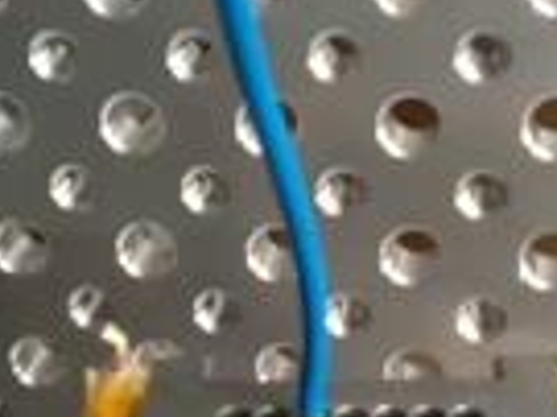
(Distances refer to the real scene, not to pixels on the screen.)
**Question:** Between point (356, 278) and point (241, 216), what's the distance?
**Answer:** 19 mm

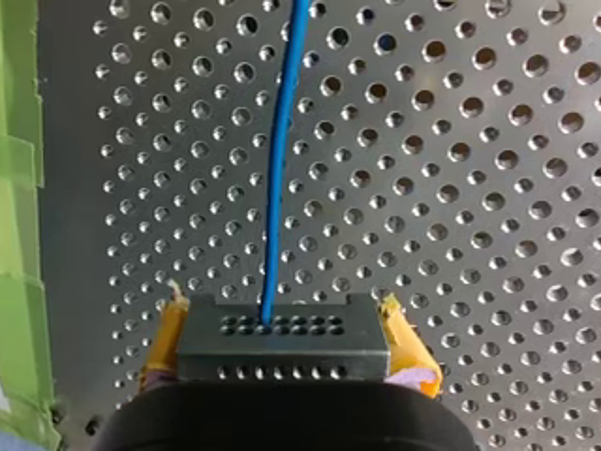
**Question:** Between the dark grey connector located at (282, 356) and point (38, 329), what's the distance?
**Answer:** 302 mm

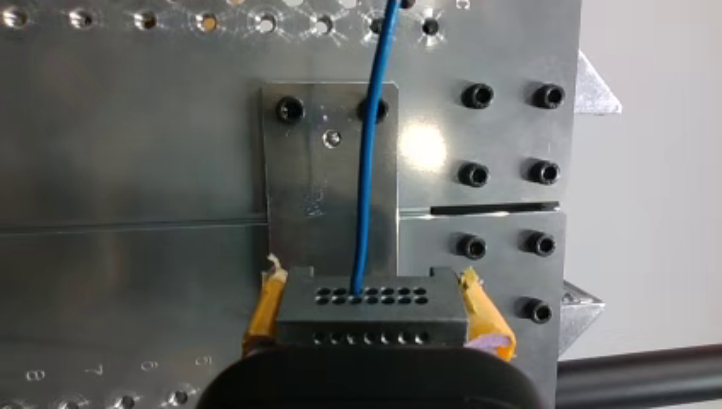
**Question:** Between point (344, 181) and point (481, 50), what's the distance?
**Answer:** 73 mm

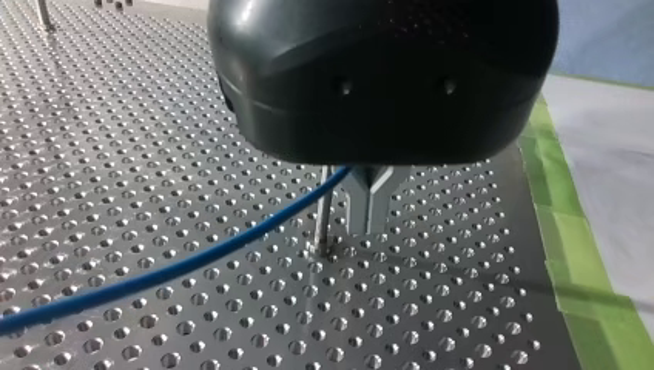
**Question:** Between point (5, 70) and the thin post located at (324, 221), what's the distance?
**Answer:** 391 mm

